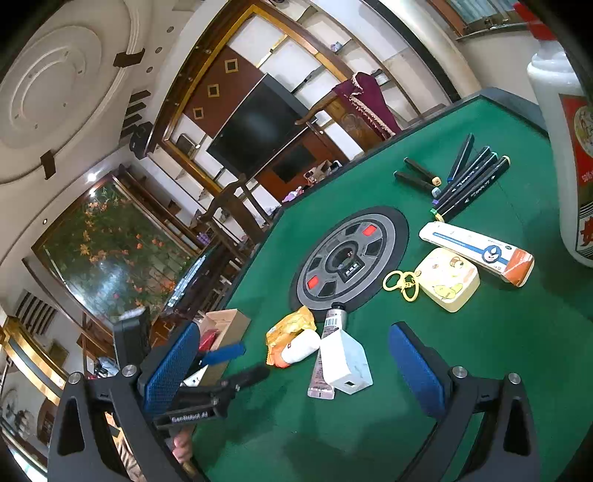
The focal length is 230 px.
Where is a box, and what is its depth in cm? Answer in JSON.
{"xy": [347, 372], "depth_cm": 15.8}
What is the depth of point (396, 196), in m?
0.356
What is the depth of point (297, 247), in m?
0.526
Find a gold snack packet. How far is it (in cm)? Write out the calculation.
Position in the image: (293, 323)
Opposite edges: (267, 350), (311, 313)
Size in pixels = √((311 − 267)² + (350 − 313)²) = 57 px
True size ≈ 7.7 cm
Distance = focal length × true size ÷ size in pixels = 230 × 7.7 ÷ 57 = 31.1 cm
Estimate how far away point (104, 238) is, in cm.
244.3
